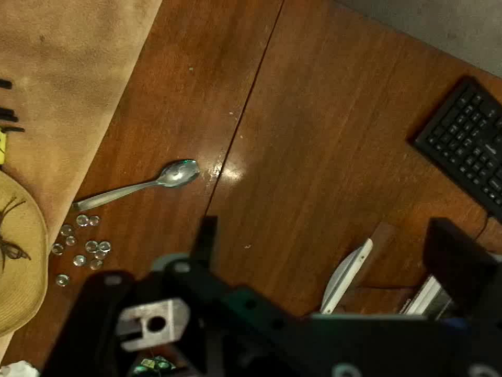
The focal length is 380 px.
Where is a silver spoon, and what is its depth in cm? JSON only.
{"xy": [179, 173], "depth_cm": 60.1}
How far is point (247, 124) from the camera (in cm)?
59.7
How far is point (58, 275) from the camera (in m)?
0.634
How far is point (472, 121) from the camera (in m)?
0.634
